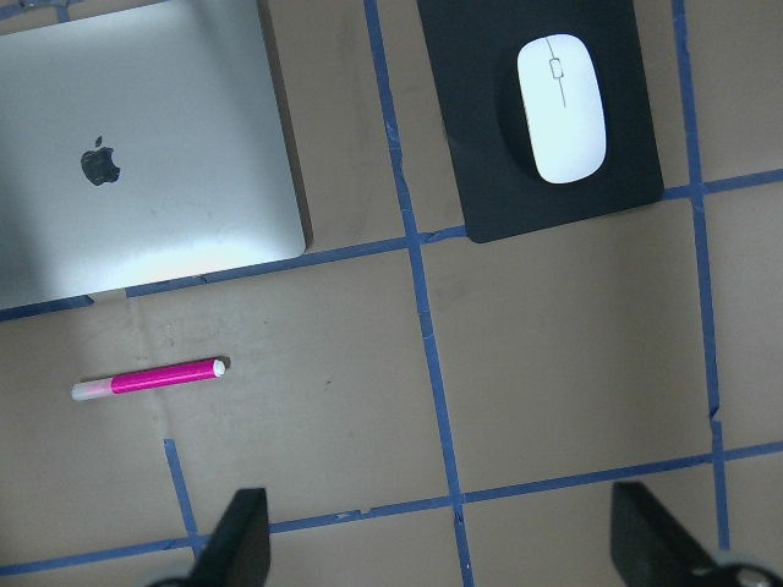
At full length, the white mouse measures close to 11.2 centimeters.
The real width of the white mouse is roughly 5.8 centimeters.
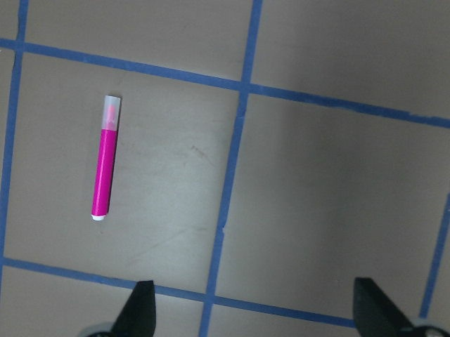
At full length, the magenta pen measures close to 13.3 centimeters.
